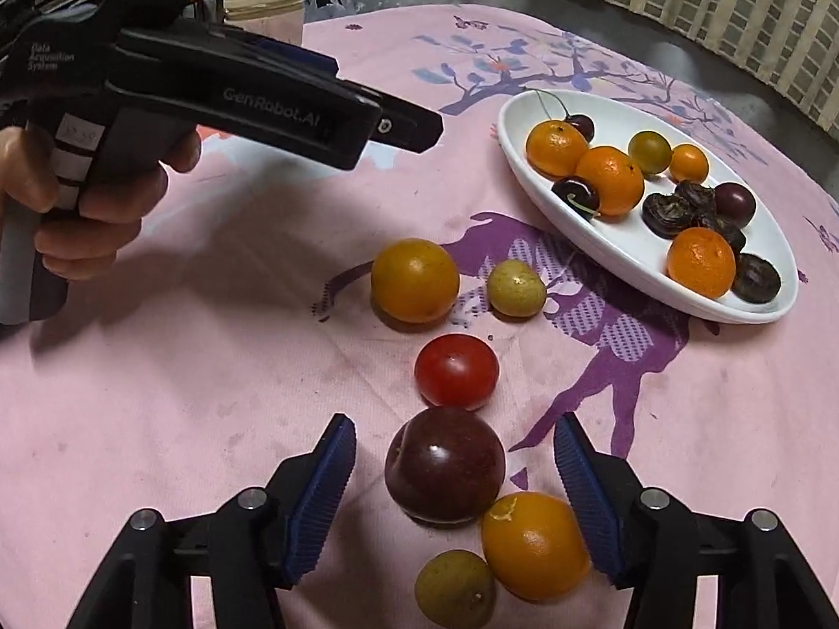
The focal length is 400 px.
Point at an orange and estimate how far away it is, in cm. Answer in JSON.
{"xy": [533, 546], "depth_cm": 10.1}
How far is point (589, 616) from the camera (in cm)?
10.9
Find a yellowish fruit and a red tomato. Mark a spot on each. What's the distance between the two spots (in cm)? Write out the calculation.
Yellowish fruit: pixel (517, 288), depth ≈ 17.3 cm
Red tomato: pixel (457, 371), depth ≈ 14.0 cm
Gap across the image ≈ 4.1 cm
Depth gap = 17.3 − 14.0 = 3.3 cm
Total distance = √(gap across the image² + depth gap²) = √(4.1² + 3.3²) = 5.3 cm
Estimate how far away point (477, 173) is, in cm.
24.8
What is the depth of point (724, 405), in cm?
17.3
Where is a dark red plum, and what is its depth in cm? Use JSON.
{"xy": [446, 468], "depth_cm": 10.8}
